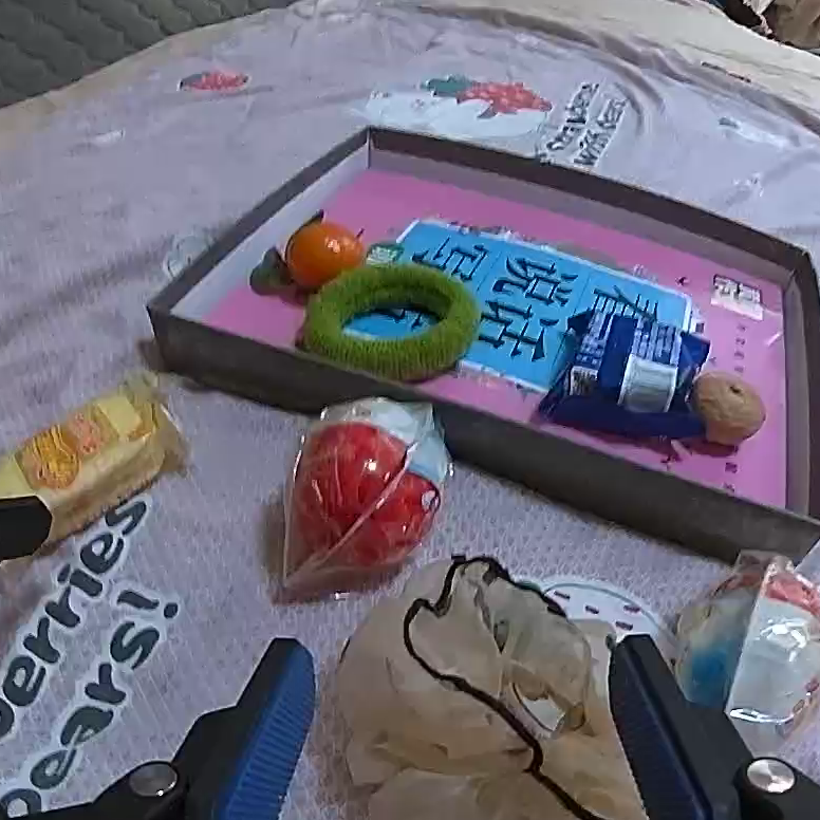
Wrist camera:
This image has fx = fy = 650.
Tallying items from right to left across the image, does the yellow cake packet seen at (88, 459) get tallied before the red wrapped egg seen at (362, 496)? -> No.
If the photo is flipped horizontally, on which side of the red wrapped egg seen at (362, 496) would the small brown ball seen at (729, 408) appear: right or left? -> Left.
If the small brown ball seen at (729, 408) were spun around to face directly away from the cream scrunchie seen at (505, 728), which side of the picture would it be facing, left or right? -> Right.
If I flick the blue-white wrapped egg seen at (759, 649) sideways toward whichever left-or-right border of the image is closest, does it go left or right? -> Right.
